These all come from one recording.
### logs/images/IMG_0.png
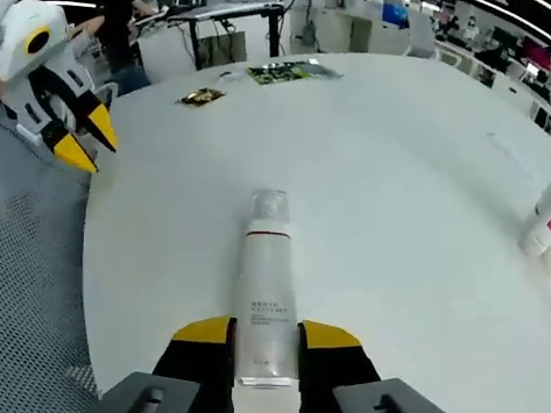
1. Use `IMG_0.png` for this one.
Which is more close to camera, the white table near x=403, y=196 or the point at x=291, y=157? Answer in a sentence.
Out of the white table near x=403, y=196 and the point at x=291, y=157, closest to the camera is the white table near x=403, y=196.
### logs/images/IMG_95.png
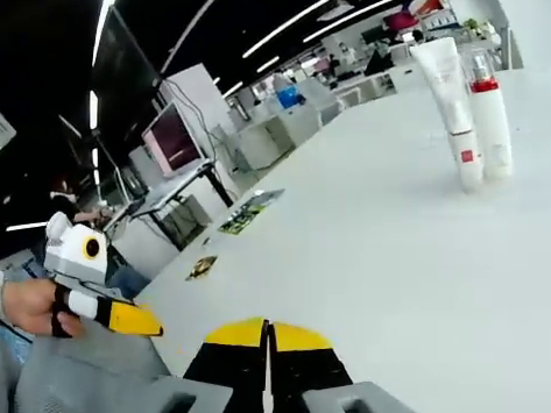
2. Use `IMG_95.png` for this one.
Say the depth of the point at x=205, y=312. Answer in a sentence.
Seen from the camera, the point at x=205, y=312 lies at a depth of 321 mm.
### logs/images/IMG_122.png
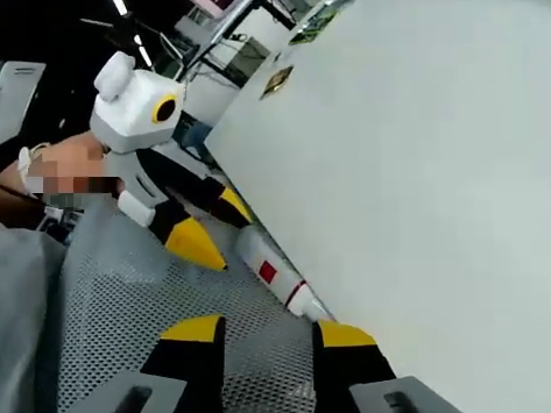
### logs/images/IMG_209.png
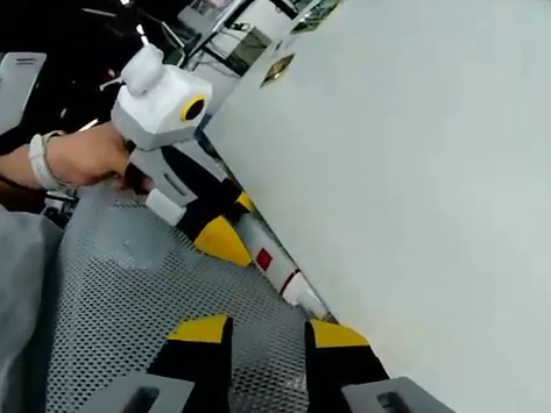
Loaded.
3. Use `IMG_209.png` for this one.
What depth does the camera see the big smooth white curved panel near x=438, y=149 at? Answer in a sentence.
Looking through the camera, the big smooth white curved panel near x=438, y=149 is about 119 mm away.
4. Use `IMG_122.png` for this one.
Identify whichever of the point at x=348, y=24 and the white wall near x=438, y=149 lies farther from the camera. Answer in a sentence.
As for the point at x=348, y=24 and the white wall near x=438, y=149, the farther away is the point at x=348, y=24.
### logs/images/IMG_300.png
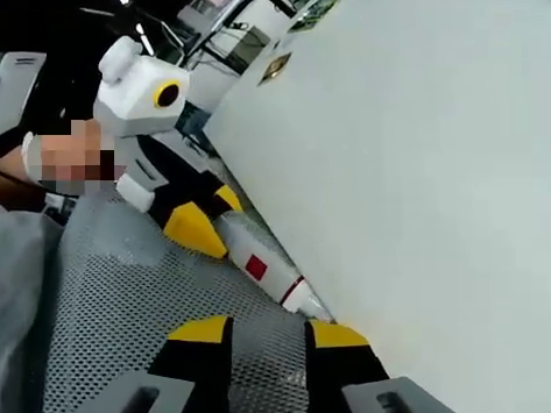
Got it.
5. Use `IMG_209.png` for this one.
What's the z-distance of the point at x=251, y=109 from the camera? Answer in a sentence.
From the look of it, the point at x=251, y=109 is 348 mm from the camera.
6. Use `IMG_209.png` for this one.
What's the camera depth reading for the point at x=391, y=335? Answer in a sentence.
The point at x=391, y=335 is at a depth of 98 mm.
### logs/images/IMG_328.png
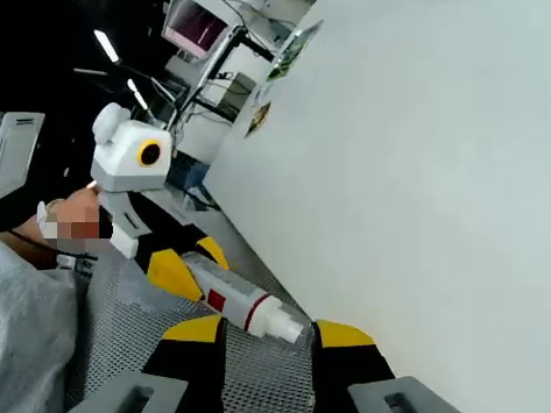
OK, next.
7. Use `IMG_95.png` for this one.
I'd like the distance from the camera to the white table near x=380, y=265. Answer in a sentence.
From the look of it, the white table near x=380, y=265 is 240 mm from the camera.
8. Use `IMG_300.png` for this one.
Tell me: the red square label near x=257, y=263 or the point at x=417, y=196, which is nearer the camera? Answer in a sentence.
Comparing the red square label near x=257, y=263 with the point at x=417, y=196, the nearer to the camera is the point at x=417, y=196.
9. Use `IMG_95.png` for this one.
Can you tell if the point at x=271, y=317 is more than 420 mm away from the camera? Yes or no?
no
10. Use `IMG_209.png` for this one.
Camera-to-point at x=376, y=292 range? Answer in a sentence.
Along the camera's viewing axis, the point at x=376, y=292 is 115 mm out.
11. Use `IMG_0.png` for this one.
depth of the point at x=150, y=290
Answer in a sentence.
In camera coordinates, the point at x=150, y=290 has a depth of 142 mm.
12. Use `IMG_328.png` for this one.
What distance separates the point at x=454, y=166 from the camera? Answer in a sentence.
Relative to the camera, the point at x=454, y=166 sits at a depth of 115 mm.
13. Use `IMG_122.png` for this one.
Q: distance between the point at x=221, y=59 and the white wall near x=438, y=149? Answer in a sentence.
The vector from the point at x=221, y=59 to the white wall near x=438, y=149 has a length of 1838 mm.
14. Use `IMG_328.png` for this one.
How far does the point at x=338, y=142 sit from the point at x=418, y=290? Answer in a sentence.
The 3D distance between the point at x=418, y=290 and the point at x=338, y=142 comes to 147 mm.
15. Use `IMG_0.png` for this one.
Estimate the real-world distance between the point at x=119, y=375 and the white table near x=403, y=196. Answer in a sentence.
The real-world distance between the point at x=119, y=375 and the white table near x=403, y=196 is approximately 258 mm.
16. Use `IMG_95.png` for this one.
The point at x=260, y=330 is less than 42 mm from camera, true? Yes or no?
no
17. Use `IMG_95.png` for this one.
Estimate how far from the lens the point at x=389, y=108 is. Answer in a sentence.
The scene depth at the point at x=389, y=108 is 734 mm.
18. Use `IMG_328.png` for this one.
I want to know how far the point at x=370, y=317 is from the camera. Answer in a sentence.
In camera coordinates, the point at x=370, y=317 has a depth of 123 mm.
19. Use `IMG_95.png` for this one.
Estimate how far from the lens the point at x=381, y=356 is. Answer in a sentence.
The camera sees the point at x=381, y=356 at a depth of 155 mm.
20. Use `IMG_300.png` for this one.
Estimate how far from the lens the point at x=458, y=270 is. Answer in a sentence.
Seen from the camera, the point at x=458, y=270 lies at a depth of 87 mm.
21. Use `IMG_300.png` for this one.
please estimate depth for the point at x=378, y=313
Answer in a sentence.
The point at x=378, y=313 lies at roughly 108 mm from the camera.
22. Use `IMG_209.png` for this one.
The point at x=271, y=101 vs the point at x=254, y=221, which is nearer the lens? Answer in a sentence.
In the comparison between the point at x=271, y=101 and the point at x=254, y=221, the closer to the camera is the point at x=254, y=221.
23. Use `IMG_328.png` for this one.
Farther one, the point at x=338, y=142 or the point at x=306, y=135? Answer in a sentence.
Of the point at x=338, y=142 and the point at x=306, y=135, the one with the larger depth is the point at x=306, y=135.
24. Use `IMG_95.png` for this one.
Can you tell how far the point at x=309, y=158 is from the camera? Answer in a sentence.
The distance from the camera to the point at x=309, y=158 is 696 mm.
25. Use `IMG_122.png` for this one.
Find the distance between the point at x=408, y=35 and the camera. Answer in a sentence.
The point at x=408, y=35 sits 182 mm from the camera.
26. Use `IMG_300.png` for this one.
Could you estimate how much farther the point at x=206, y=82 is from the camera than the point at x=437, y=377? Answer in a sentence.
Compared with the point at x=437, y=377, the point at x=206, y=82 is farther from the lens by 1464 mm.
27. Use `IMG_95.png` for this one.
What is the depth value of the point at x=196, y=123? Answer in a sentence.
The point at x=196, y=123 appears at a camera distance of 4290 mm.
